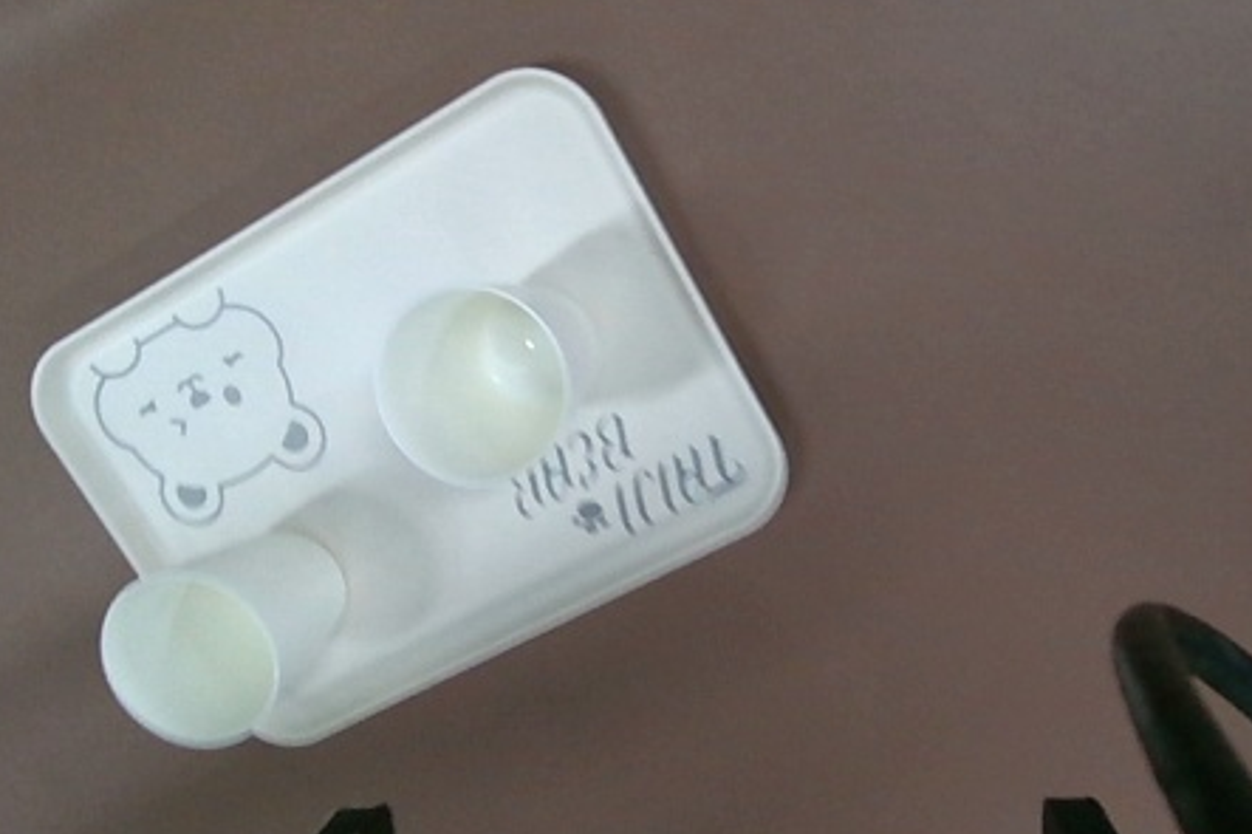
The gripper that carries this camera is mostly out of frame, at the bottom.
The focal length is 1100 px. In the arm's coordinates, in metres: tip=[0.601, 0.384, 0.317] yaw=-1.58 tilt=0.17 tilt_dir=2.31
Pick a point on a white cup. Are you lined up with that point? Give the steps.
White cup: pixel (202, 640)
Spot straight below the gripper: (849, 383)
Gap right in the picture ~ -0.258 m
Gap up in the picture ~ -0.091 m
Picture right, in the arm's axes = (cos(yaw), sin(yaw)) = (cos(-1.58), sin(-1.58)) = (-0.009, -1.000)
Picture up, in the arm's axes = (-sin(yaw), cos(yaw)) = (1.000, -0.009)
Move = gap right * picture right + gap up * picture up = -0.258 * (-0.009, -1.000) + (-0.091) * (1.000, -0.009) = (-0.089, 0.259) m
Goal = tip + move = (0.601, 0.384) + (-0.089, 0.259) = (0.512, 0.643) m
Length of the move = sqrt((-0.089)**2 + 0.259**2) = 0.274 m
Lined up (within 0.02 m)? 0.274 >= 0.02, so no
